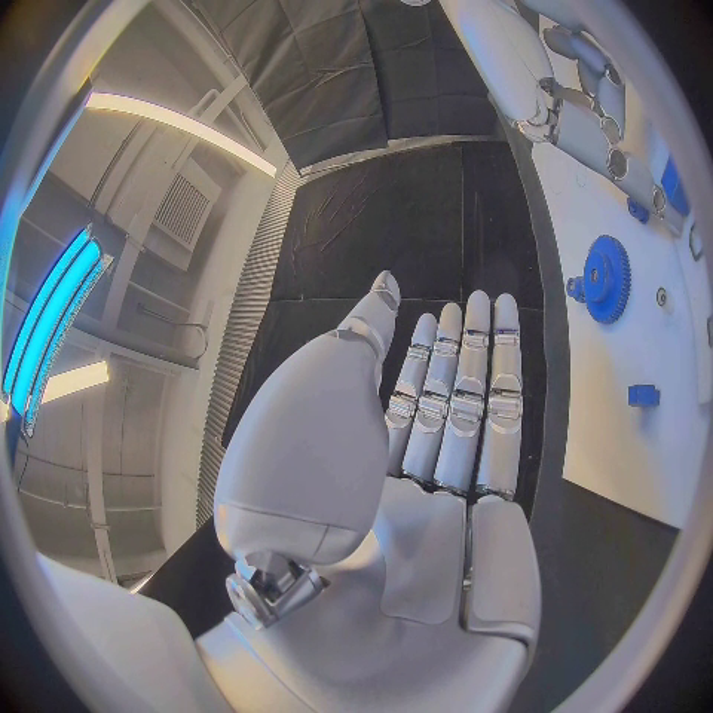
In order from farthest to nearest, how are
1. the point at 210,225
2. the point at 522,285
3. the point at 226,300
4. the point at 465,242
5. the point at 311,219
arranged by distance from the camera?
the point at 210,225
the point at 226,300
the point at 311,219
the point at 465,242
the point at 522,285

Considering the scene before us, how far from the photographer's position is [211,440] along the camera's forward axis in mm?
1062

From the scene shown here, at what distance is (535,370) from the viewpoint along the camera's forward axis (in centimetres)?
48.6

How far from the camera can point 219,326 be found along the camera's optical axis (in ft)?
4.126

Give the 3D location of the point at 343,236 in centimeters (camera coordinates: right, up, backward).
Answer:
(-7.8, 47.8, -90.8)

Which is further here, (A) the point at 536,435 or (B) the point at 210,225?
(B) the point at 210,225

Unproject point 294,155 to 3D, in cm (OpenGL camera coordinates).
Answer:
(-42.8, 107.6, -102.3)

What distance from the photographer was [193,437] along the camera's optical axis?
113.5 centimetres

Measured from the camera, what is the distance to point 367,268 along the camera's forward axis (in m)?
0.817

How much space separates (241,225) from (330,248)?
3.858 ft

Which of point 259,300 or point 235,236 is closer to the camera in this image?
point 259,300

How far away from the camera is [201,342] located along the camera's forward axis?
130.7cm

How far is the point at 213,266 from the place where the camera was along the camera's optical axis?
149.0cm

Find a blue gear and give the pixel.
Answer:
(606, 277)

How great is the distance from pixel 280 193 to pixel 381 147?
0.824 meters

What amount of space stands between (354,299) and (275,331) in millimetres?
454

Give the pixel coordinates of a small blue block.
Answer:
(642,395)

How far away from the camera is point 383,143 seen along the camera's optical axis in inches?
37.31

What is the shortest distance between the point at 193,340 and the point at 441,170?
199.7 centimetres
